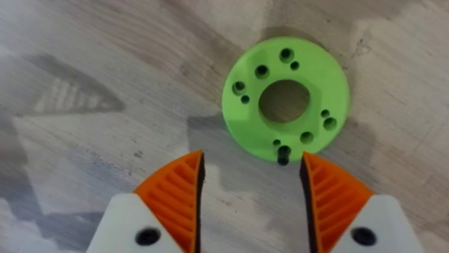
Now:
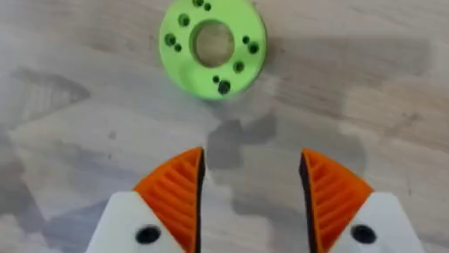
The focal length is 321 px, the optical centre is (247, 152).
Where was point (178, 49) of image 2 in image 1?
[245, 100]
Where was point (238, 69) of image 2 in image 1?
[304, 138]
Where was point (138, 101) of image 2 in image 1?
[178, 130]
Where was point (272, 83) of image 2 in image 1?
[331, 153]
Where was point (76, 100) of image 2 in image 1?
[104, 108]
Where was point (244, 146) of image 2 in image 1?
[278, 201]
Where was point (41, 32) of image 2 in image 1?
[76, 19]
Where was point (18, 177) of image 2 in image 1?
[19, 167]
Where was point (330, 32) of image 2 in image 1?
[414, 120]
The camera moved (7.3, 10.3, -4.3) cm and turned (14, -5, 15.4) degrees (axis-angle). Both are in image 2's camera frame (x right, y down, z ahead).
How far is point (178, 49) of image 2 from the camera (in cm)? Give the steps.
In image 1: (245, 100)
Lens distortion: small
With the camera's turn undone = (245, 100) rotated by (-14, 5, -15.4) degrees = (270, 177)
Disparity in y = 177 - 49 = 128 px
Pixels from centre = 177 - 152 = 25 px
Depth = (focal length * move down - pixels from centre * move ahead) / disparity = (321 * 10.3 - 25 * (-4.3)) / 128 = (3306.3 - (-107.5)) / 128 = 3413.8 / 128 = 26.7 cm
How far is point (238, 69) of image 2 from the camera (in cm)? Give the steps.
In image 1: (304, 138)
Lens distortion: small
With the camera's turn undone = (304, 138) rotated by (-14, 5, -15.4) degrees = (339, 198)
Disparity in y = 198 - 69 = 129 px
Pixels from centre = 198 - 152 = 46 px
Depth = (focal length * move down - pixels from centre * move ahead) / disparity = (321 * 10.3 - 46 * (-4.3)) / 129 = (3306.3 - (-197.8)) / 129 = 3504.1 / 129 = 27.2 cm
